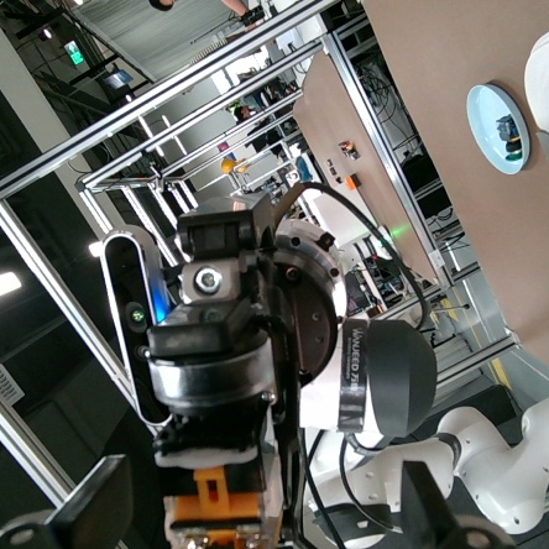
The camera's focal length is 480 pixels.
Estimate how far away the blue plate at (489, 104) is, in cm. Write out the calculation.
True size ≈ 17.9 cm
Edge pixels: (477, 85), (520, 170)
Size in the image = sqrt((520 - 477)^2 + (170 - 85)^2) = 95 px
Depth = focal length * true size / size in the image = 480 * 17.9 / 95 = 90.4 cm
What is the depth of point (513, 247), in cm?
117.5
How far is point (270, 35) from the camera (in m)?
1.350
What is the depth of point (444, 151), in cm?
128.2
